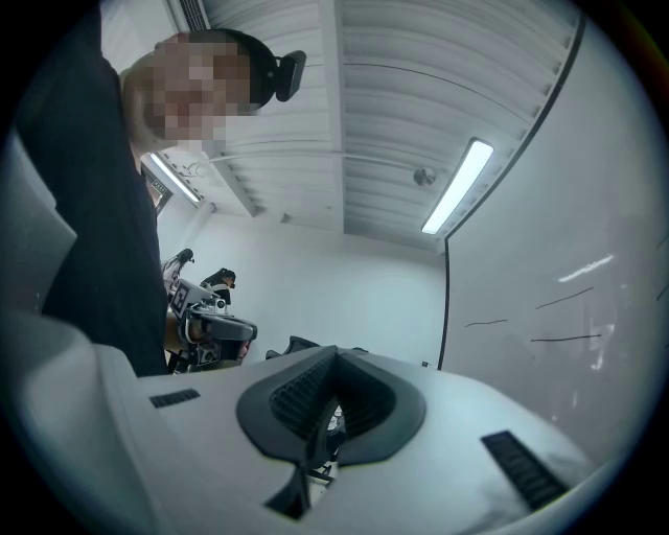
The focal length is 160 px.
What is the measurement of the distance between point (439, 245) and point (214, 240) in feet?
14.067

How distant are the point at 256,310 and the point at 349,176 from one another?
7.583 feet

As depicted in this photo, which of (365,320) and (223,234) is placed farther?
(223,234)

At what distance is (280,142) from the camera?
4.968 ft

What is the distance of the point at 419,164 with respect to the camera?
138.1cm

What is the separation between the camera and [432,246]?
2.549 m

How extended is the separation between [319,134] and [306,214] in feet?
4.979

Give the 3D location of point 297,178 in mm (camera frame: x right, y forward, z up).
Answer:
(-532, 2003, 1180)

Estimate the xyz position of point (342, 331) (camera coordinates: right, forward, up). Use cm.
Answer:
(9.0, 207.4, -94.5)

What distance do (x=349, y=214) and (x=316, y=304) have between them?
4.911ft

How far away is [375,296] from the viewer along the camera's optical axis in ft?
7.388

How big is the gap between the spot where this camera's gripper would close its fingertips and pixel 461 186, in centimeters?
158.2

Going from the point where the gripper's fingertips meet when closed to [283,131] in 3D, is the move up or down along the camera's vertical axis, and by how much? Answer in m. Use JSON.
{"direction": "up", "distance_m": 1.492}

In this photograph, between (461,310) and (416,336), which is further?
(416,336)

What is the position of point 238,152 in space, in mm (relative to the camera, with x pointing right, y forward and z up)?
(-1318, 1685, 1515)

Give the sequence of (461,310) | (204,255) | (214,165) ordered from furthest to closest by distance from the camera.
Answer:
1. (204,255)
2. (214,165)
3. (461,310)

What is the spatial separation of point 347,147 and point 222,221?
10.026 feet

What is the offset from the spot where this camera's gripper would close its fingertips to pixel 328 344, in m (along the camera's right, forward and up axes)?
(-0.090, 1.911, -1.055)

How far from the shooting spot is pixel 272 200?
258.6 cm

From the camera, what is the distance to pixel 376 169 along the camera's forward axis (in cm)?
160.7

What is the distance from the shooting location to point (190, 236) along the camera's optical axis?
271.0 centimetres

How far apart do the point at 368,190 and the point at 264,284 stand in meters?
2.066

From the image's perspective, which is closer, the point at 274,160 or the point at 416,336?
the point at 274,160

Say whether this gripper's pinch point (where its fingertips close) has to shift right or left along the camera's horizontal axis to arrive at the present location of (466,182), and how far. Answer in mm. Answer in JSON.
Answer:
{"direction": "right", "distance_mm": 1080}

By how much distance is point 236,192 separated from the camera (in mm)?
2310

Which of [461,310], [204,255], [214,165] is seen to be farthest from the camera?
[204,255]

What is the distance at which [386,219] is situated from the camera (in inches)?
92.84
